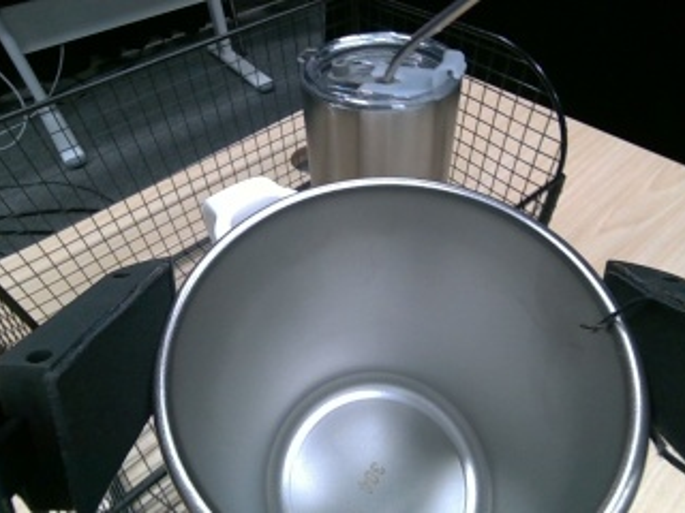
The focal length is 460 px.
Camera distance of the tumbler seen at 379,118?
About 22.7cm.
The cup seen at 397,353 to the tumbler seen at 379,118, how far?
About 14.1cm.
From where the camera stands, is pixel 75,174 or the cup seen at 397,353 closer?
The cup seen at 397,353.
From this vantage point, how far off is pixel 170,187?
About 47.3cm.
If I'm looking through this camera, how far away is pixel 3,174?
About 156.9cm.
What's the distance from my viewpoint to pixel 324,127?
About 24.3cm.
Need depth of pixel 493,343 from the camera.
About 10.5cm.
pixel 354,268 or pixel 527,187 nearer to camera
Pixel 354,268.
